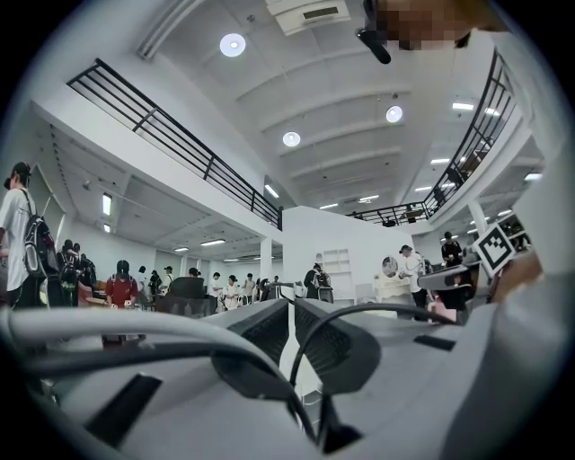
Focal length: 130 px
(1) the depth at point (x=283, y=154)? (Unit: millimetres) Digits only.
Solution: 5415
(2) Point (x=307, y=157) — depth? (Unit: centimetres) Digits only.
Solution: 559.0
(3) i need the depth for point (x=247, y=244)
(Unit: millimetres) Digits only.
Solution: 5309
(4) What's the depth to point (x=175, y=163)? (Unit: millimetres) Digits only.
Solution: 1660
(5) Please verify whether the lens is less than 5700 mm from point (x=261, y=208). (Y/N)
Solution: Y
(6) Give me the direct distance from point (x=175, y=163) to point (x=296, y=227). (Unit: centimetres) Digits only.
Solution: 375.9
